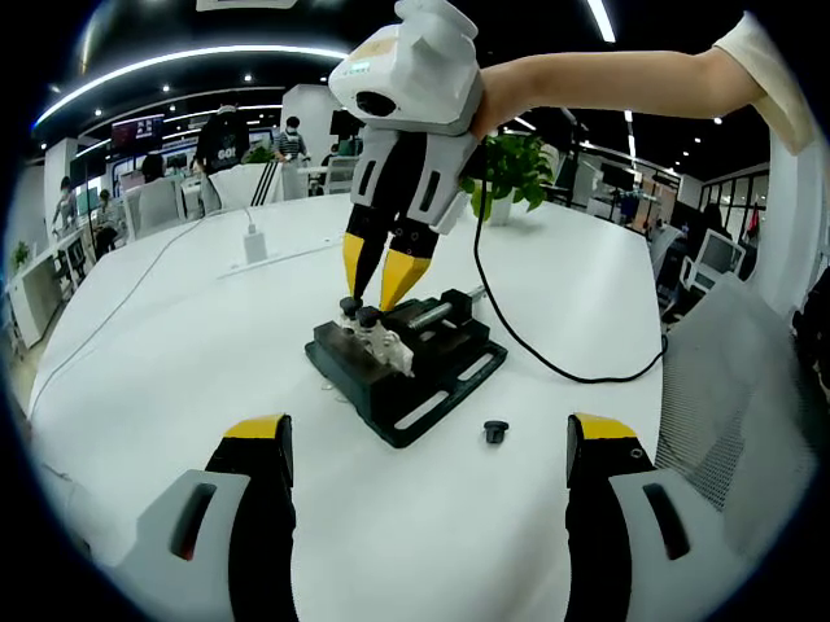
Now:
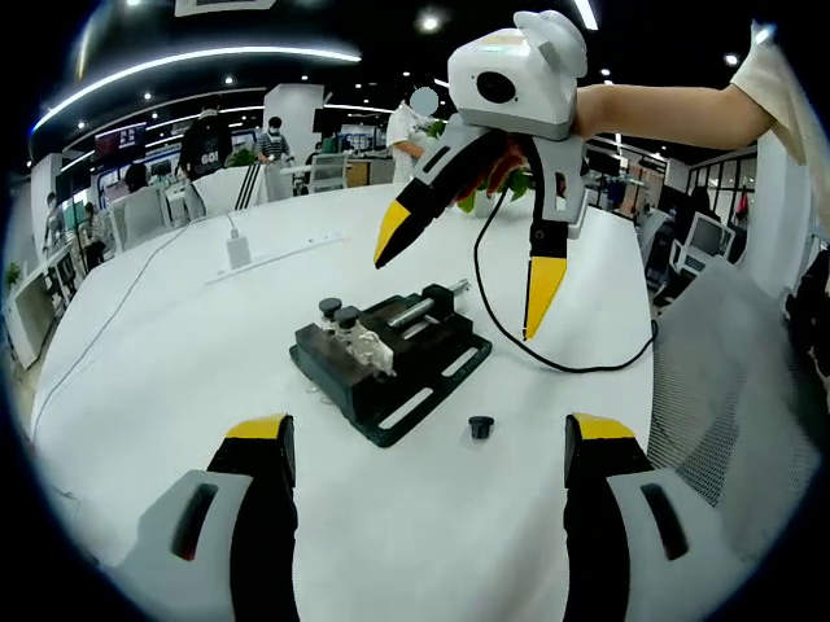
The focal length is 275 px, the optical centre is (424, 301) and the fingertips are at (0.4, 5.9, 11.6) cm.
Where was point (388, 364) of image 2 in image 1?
[407, 365]
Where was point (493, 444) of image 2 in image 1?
[507, 449]
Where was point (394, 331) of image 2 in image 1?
[414, 333]
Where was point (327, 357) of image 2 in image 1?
[345, 354]
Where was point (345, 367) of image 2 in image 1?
[364, 366]
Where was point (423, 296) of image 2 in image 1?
[442, 300]
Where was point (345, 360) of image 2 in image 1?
[364, 359]
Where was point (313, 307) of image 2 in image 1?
[332, 306]
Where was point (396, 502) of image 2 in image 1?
[408, 502]
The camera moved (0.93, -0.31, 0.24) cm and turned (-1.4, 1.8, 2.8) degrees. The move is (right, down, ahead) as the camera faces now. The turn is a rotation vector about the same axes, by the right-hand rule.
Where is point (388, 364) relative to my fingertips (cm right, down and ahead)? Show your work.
Same point in image 1: (407, 365)
Lens distortion: small
Without the rotation = (407, 365) rotated by (1.4, -1.8, -2.8) degrees = (401, 359)
Disparity in x = 401 - 388 = 13 px
Pixels from centre = 401 - 424 = -23 px
Depth = (focal length * move right - pixels from centre * move ahead) / disparity = (275 * 0.93 - (-23) * 0.24) / 13 = (255.75 - (-5.52)) / 13 = 261.27 / 13 = 20.1 cm
Right of the camera ~ -2.7 cm
Down from the camera ~ 4.8 cm
Offset = (right, down, depth) - fingertips = (-2.7, 4.8, 20.1) - (0.4, 5.9, 11.6) = (-3.1, -1.1, 8.5) cm
If I closed now, would that point be between the fingertips? no
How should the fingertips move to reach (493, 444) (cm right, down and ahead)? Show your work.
Same point in image 1: (507, 449)
Lens distortion: too large to triangulate
Depth by eye ~ 17.7 cm
Right of the camera ~ 5.1 cm
Down from the camera ~ 10.5 cm
Offset = (right, down, depth) - fingertips = (5.1, 10.5, 17.7) - (0.4, 5.9, 11.6) = (4.7, 4.6, 6.1) cm
If I closed now, would that point be between the fingertips? no
